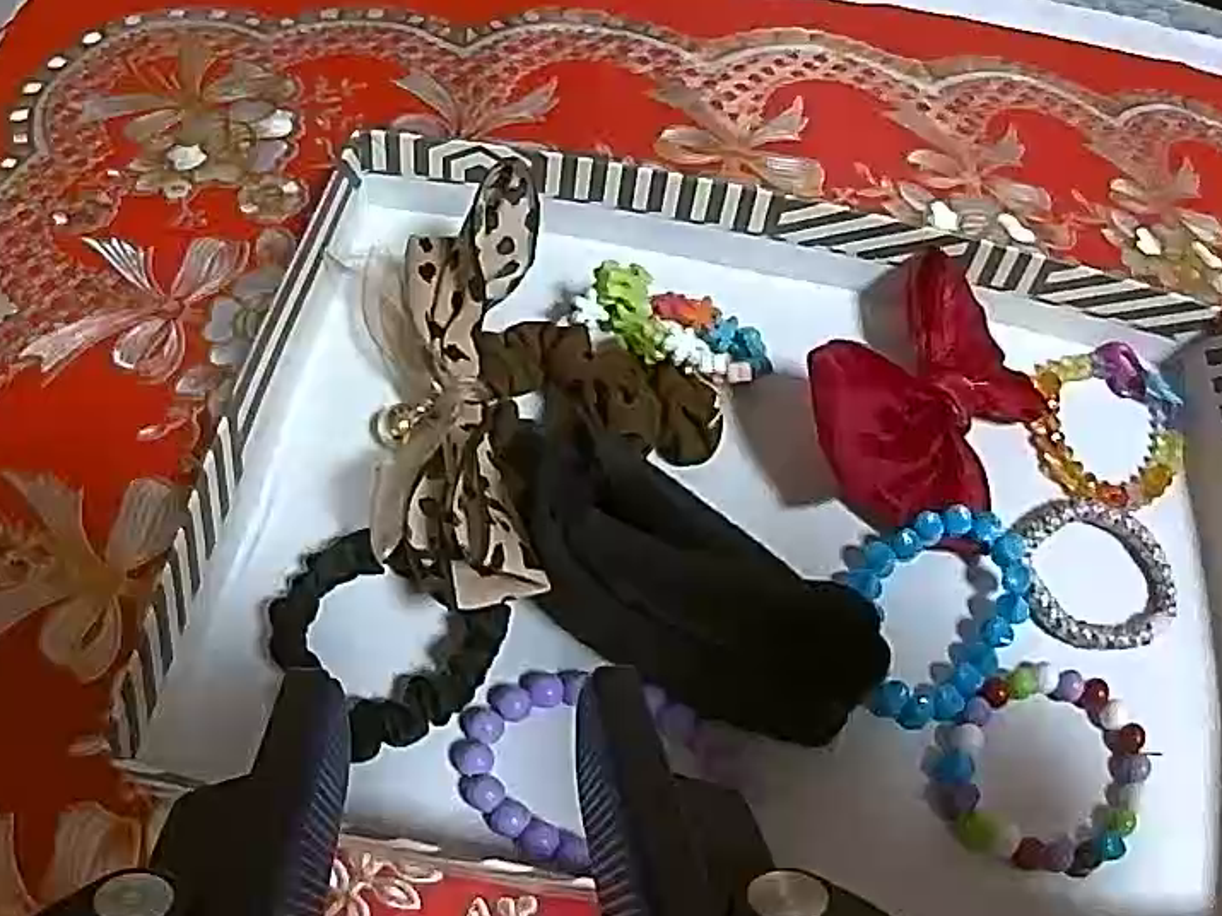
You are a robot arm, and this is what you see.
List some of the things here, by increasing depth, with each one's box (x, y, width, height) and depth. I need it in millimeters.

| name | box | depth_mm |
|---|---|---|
| multicolored bead bracelet | [926, 663, 226, 215] | 251 |
| black scrunchie | [506, 403, 383, 342] | 255 |
| multicolored bead bracelet | [449, 670, 253, 203] | 265 |
| black scrunchie | [267, 531, 242, 229] | 265 |
| blue bead bracelet | [843, 504, 188, 227] | 274 |
| red bow hair tie | [807, 248, 236, 283] | 294 |
| brown scrunchie | [477, 321, 246, 144] | 311 |
| multicolored bead bracelet | [1027, 342, 157, 167] | 336 |
| multicolored bead bracelet | [566, 261, 207, 124] | 344 |

